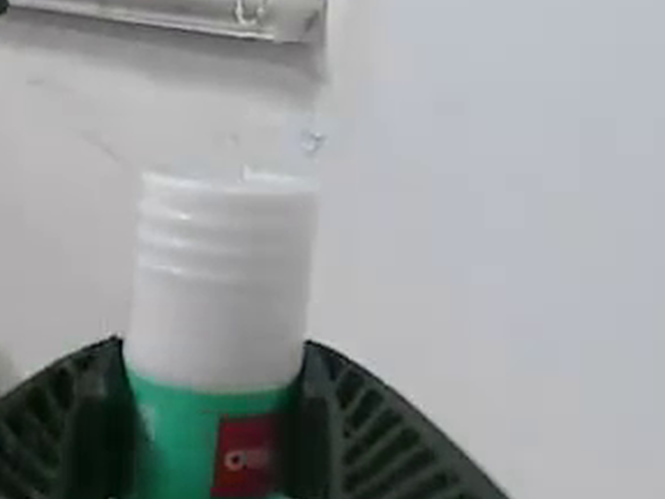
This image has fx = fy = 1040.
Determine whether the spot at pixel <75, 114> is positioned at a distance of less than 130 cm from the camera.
yep

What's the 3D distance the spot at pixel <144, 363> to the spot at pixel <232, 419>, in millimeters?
Looks like 12 mm.

